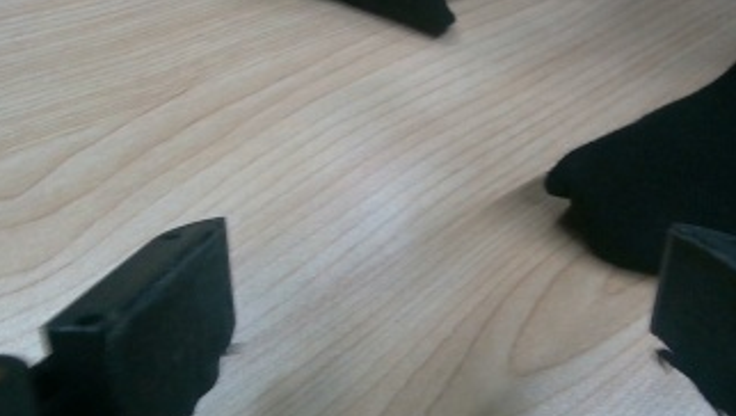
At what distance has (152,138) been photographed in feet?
0.519

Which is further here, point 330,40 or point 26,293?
point 330,40

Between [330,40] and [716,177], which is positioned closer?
[716,177]

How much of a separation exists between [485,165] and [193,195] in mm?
91

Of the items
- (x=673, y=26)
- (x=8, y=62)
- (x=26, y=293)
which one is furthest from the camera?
(x=673, y=26)

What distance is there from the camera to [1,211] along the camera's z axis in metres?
0.141

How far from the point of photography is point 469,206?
15.2 cm

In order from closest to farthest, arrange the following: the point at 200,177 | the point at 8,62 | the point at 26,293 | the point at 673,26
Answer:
the point at 26,293, the point at 200,177, the point at 8,62, the point at 673,26

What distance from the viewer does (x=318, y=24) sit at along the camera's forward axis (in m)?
0.196

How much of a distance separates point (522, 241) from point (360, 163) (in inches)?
2.19

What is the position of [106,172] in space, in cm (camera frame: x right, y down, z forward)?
(-7.6, -1.0, 15.0)

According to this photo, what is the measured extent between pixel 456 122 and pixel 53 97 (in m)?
0.131

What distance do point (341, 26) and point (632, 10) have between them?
0.132 metres

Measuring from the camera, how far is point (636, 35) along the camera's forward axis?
0.209m

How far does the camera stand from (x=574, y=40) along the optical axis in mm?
204

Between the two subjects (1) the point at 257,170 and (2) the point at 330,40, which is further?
(2) the point at 330,40

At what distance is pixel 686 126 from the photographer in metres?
0.174

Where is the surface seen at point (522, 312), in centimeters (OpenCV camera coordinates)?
(4.3, 2.9, 13.3)

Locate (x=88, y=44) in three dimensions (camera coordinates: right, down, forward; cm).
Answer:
(-9.7, -5.7, 18.0)

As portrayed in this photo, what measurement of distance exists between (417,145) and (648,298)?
0.084 metres

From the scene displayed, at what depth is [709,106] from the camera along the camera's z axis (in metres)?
0.183

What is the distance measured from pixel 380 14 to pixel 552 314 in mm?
135

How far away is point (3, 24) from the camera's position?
183mm
